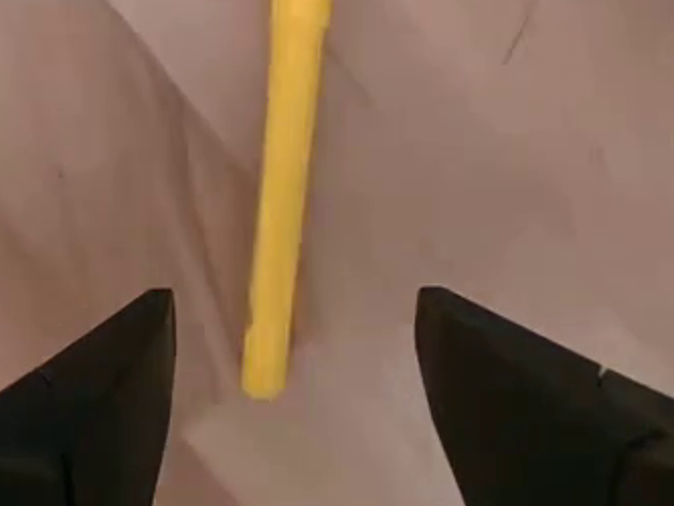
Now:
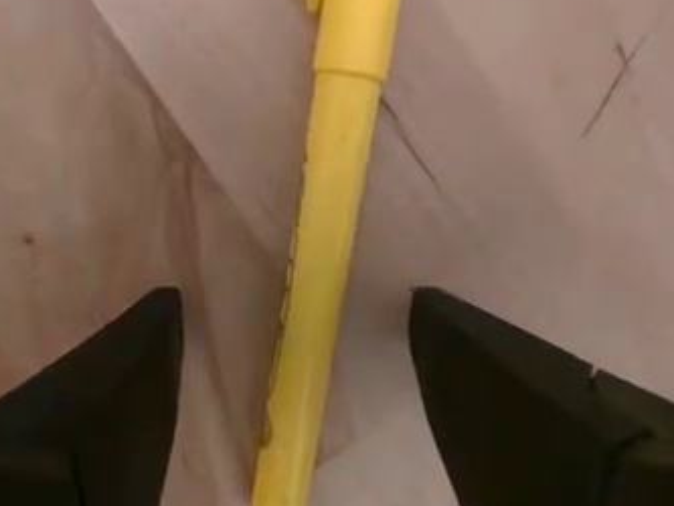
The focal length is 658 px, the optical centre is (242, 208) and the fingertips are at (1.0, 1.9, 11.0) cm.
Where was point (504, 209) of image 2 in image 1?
[438, 131]
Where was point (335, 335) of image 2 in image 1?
[301, 225]
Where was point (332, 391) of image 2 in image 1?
[302, 276]
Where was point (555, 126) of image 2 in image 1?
[477, 64]
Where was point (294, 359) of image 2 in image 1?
[267, 247]
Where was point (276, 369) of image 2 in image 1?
[254, 259]
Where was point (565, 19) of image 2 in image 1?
out of view
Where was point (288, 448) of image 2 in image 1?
[267, 323]
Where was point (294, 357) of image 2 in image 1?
[267, 245]
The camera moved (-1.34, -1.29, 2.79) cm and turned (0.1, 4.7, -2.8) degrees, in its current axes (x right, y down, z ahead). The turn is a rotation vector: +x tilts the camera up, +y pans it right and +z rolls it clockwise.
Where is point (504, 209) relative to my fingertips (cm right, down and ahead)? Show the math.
Match in image 1: (438, 131)
Lens distortion: small
Corrected for the turn = (438, 131) rotated by (-0.1, -4.7, 2.8) degrees = (384, 142)
Shift in x = 384 − 504 = -120 px
Pixels from centre = 384 − 242 = 142 px
Depth = (focal length × move right − pixels from centre × move ahead) ÷ shift = (658 × (-1.34) − 142 × 2.79) ÷ (-120) = (-881.72 − 396.18) ÷ (-120) = -1277.9 ÷ (-120) = 10.6 cm
Right of the camera = (x − centre x) × depth ÷ focal length = (504 − 242) × 10.6 ÷ 658 = 4.2 cm
Down from the camera = (y − centre y) × depth ÷ focal length = (209 − 208) × 10.6 ÷ 658 = 0.0 cm
Offset = (right, down, depth) − fingertips = (4.2, 0.0, 10.6) − (1.0, 1.9, 11.0) = (3.2, -1.9, -0.4) cm
Would closing now pinch that exact spot? no
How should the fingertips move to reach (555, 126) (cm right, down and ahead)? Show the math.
Match in image 1: (477, 64)
Lens distortion: small
Corrected for the turn = (477, 64) rotated by (-0.1, -4.7, 2.8) degrees = (424, 79)
Shift in x = 424 − 555 = -131 px
Pixels from centre = 424 − 242 = 182 px
Depth = (focal length × move right − pixels from centre × move ahead) ÷ shift = (658 × (-1.34) − 182 × 2.79) ÷ (-131) = (-881.72 − 507.78) ÷ (-131) = -1389.5 ÷ (-131) = 10.6 cm
Right of the camera = (x − centre x) × depth ÷ focal length = (555 − 242) × 10.6 ÷ 658 = 5.0 cm
Down from the camera = (y − centre y) × depth ÷ focal length = (126 − 208) × 10.6 ÷ 658 = -1.3 cm
Offset = (right, down, depth) − fingertips = (5.0, -1.3, 10.6) − (1.0, 1.9, 11.0) = (4.0, -3.2, -0.4) cm
Would closing now pinch that exact spot? no
